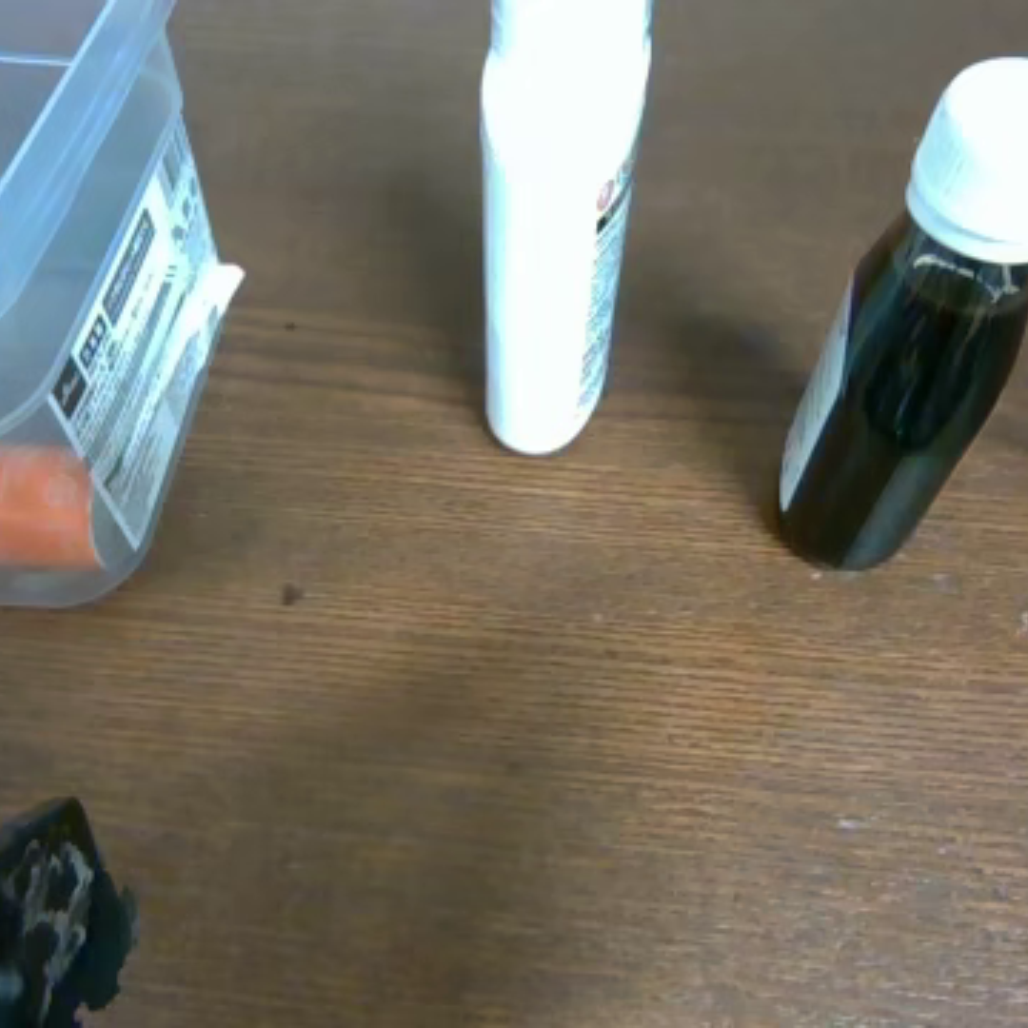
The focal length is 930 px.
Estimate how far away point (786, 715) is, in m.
0.210
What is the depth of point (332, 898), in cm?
18.5
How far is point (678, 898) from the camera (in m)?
0.187
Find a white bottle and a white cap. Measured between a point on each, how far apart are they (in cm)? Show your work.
White bottle: at (561, 247), depth ≈ 19.0 cm
White cap: at (1023, 144), depth ≈ 14.9 cm
Difference in the image plane ≈ 7.4 cm
Depth difference = 19.0 - 14.9 = 4.1 cm
Total distance = √(difference in the image plane² + depth difference²) = √(7.4² + 4.1²) = 8.5 cm
